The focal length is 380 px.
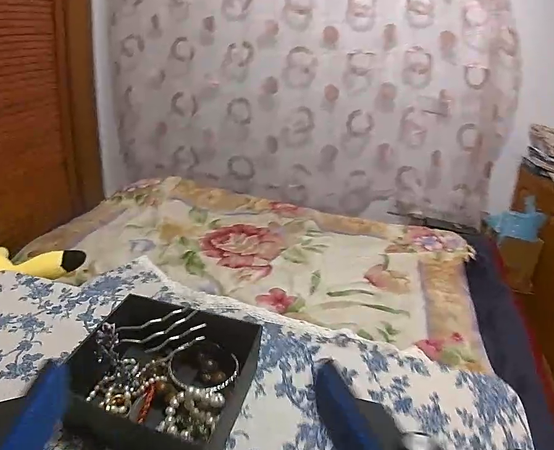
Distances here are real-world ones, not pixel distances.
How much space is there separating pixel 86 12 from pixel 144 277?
71.56 inches

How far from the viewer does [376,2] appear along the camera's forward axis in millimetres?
1698

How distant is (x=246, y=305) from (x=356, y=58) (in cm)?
152.5

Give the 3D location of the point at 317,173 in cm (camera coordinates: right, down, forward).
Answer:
(23.2, -28.5, 211.0)

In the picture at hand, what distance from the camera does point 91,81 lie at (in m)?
1.949

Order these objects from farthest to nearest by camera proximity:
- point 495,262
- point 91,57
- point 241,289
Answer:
1. point 91,57
2. point 495,262
3. point 241,289

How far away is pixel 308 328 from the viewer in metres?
0.811

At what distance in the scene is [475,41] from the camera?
5.408 ft

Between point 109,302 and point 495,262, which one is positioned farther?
point 495,262

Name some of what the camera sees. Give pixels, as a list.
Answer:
- bangle (204,363)

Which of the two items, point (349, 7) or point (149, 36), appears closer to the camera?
point (349, 7)

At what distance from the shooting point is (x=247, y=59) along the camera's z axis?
1.928 m

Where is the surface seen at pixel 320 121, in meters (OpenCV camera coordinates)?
(0.247, -0.555, 1.996)

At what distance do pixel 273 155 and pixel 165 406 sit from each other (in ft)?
6.264

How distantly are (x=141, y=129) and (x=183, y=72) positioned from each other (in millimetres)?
448

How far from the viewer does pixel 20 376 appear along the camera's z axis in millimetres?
276

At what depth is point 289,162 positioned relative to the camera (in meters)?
2.112

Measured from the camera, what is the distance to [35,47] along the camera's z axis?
0.948 m
